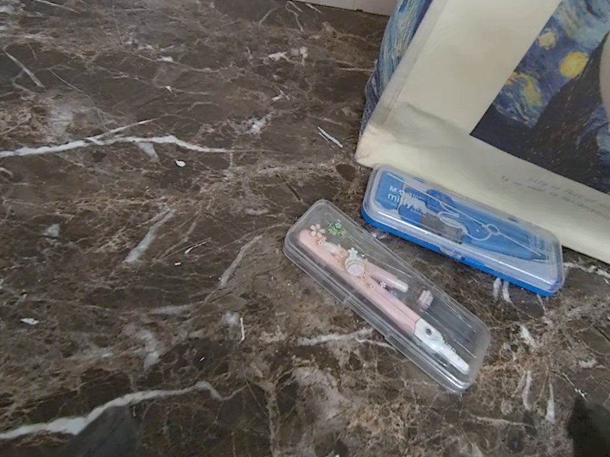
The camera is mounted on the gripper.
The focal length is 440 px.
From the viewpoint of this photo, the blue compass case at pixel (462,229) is 0.32 metres away.
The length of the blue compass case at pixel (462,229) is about 0.16 metres.
